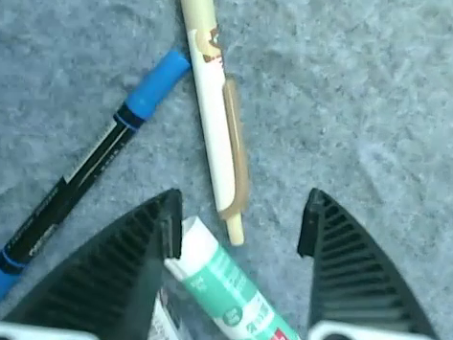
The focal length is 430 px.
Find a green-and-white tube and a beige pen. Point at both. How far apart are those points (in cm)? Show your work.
Green-and-white tube: pixel (230, 294), depth ~ 14.9 cm
Beige pen: pixel (206, 54), depth ~ 14.7 cm
Difference in the image plane ~ 8.3 cm
Depth difference = 14.9 - 14.7 = 0.2 cm
Total distance = sqrt(difference in the image plane**2 + depth difference**2) = sqrt(8.3**2 + 0.2**2) = 8.3 cm
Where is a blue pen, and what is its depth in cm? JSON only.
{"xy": [72, 183], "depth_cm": 15.6}
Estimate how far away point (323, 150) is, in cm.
16.2
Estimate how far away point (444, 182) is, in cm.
16.4
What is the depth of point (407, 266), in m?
0.167
